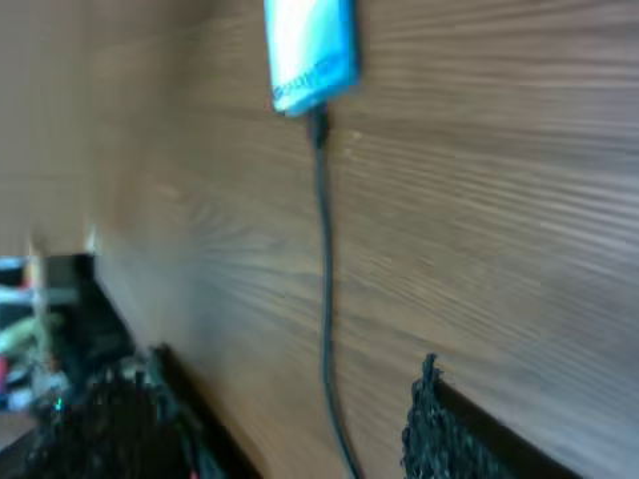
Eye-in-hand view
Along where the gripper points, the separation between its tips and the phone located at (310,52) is 0.20 m.
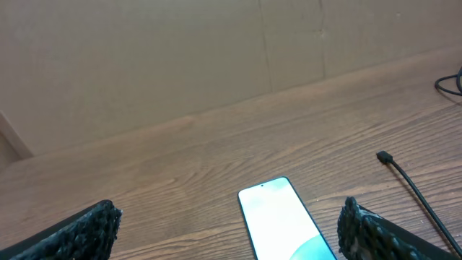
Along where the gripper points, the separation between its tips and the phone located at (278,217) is 0.14 m.
